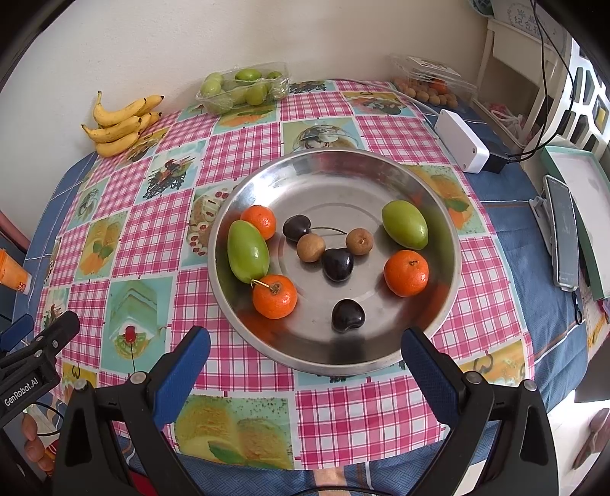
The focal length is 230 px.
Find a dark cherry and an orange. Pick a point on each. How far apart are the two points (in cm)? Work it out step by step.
Dark cherry: pixel (348, 314), depth ≈ 18.4 cm
Orange: pixel (405, 271), depth ≈ 18.1 cm
Difference in the image plane ≈ 6.0 cm
Depth difference = 18.4 - 18.1 = 0.3 cm
Straight-line distance = √(difference in the image plane² + depth difference²) = √(6.0² + 0.3²) = 6.0 cm
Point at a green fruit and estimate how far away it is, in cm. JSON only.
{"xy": [405, 224], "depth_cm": 20.4}
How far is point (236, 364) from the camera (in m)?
0.191
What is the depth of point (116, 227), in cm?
28.4
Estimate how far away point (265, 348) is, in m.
0.164
